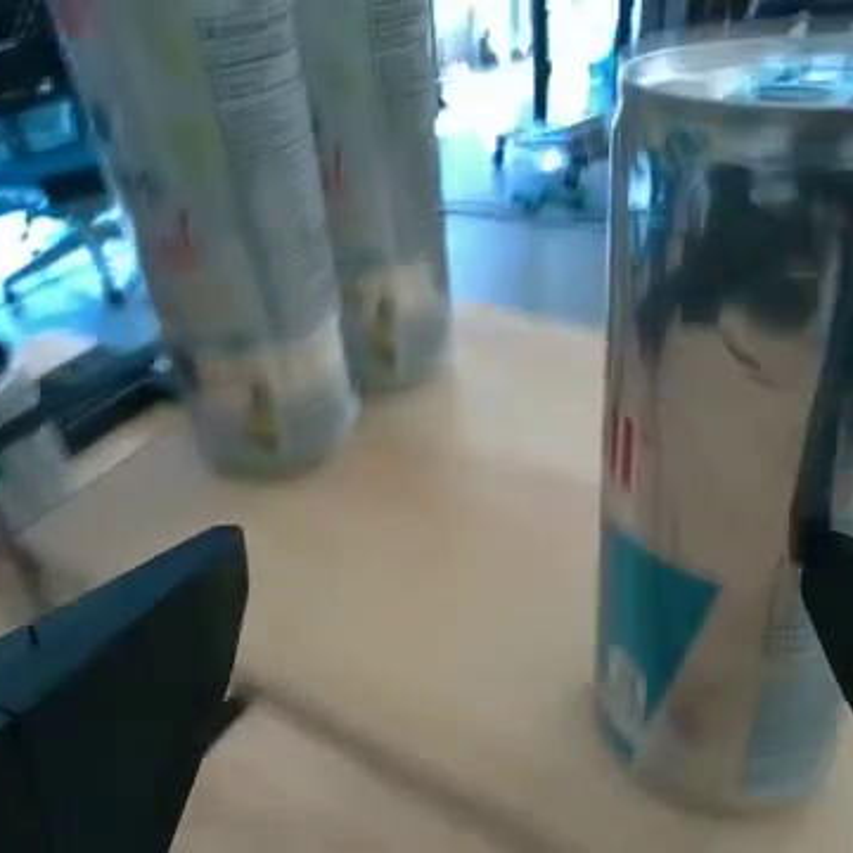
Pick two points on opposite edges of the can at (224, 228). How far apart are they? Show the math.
Real size ~ 5.0 cm
Edge pixels: (138, 243), (323, 211)
Apparent size = sqrt((323 - 138)**2 + (243 - 211)**2) = 188 px
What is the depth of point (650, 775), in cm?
15.3
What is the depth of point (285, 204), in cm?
20.8
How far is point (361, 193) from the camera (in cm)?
24.3
